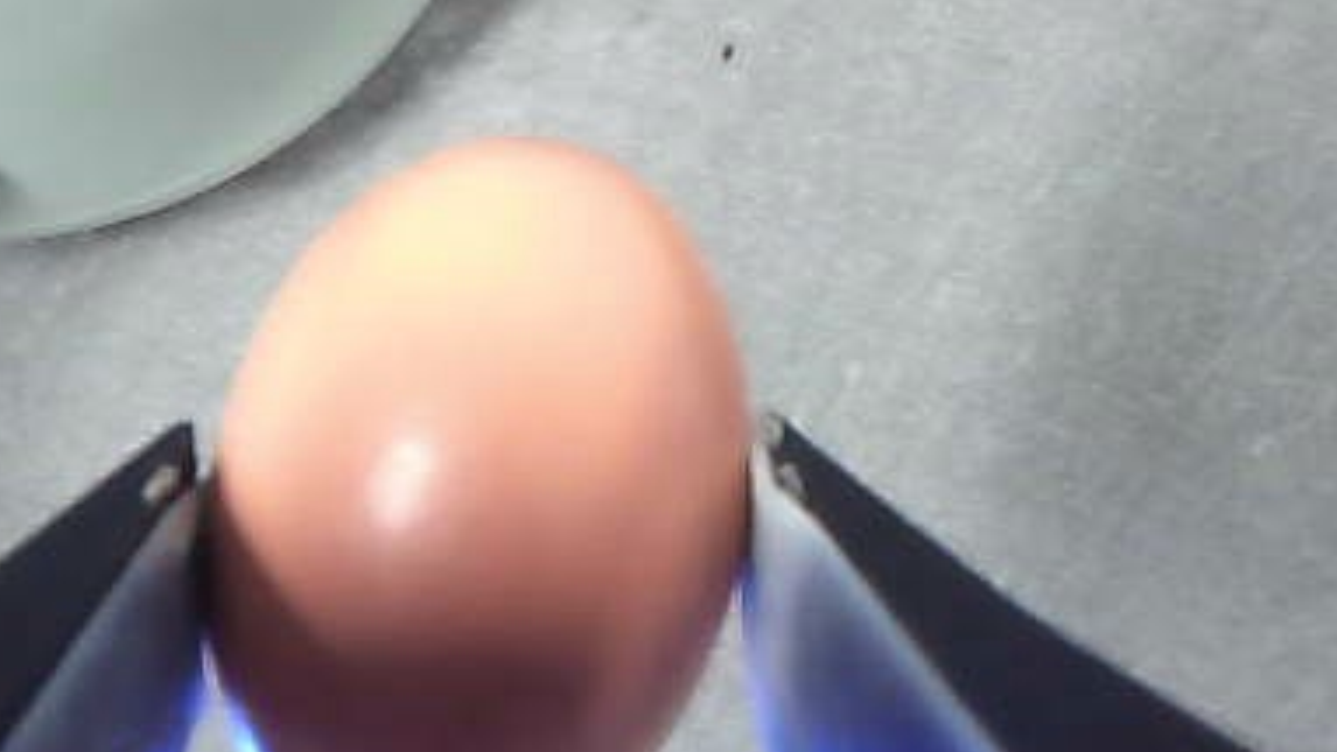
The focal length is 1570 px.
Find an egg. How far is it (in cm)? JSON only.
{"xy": [484, 498], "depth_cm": 10.6}
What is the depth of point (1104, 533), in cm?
33.6
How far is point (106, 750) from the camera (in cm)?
9.8
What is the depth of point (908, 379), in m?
0.354
